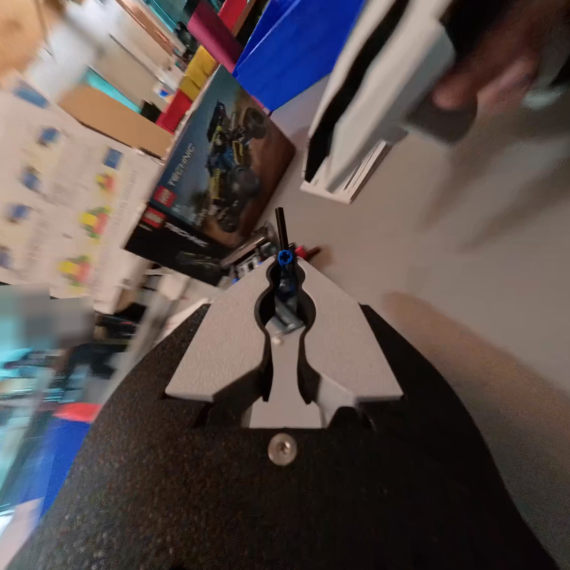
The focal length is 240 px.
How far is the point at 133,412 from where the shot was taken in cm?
6.0

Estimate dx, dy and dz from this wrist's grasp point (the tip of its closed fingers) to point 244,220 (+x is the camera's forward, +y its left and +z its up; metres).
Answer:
(0.212, 0.061, 0.084)

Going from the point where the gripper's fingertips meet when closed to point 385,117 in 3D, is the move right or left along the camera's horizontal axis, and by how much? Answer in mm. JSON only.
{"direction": "right", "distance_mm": 41}

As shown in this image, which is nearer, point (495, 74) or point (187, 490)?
point (187, 490)

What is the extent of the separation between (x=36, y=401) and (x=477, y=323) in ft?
7.229

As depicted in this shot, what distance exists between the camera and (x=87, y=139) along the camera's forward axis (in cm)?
39.6

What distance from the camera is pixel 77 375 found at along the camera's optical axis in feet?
5.460

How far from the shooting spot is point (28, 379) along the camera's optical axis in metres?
2.056

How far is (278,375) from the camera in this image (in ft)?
0.749

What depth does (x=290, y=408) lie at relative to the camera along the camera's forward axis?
205 mm

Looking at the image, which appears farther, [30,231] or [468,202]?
[30,231]

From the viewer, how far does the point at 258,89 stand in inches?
19.22

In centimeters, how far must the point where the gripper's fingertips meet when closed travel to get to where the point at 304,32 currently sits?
41.6

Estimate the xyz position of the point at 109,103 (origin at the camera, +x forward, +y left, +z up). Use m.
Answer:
(0.402, 0.296, 0.305)

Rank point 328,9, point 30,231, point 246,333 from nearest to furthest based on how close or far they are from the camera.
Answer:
point 246,333 → point 328,9 → point 30,231

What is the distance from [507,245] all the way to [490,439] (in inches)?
4.20

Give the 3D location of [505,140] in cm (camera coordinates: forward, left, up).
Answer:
(16.6, -15.3, 10.0)

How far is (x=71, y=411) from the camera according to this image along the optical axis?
2.417 metres

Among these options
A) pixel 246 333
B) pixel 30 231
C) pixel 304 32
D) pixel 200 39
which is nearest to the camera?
pixel 246 333

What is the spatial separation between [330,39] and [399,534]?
1.687 ft

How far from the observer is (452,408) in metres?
0.062

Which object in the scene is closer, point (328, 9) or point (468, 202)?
point (468, 202)

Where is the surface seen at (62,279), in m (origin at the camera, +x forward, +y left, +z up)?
(0.398, 0.371, 0.010)

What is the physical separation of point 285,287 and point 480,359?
14.5cm

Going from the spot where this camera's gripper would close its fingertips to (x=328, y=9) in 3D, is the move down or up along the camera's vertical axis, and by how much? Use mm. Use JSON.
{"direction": "up", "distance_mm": 352}

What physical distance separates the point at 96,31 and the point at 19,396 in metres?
7.124

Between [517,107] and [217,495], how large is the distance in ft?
0.890
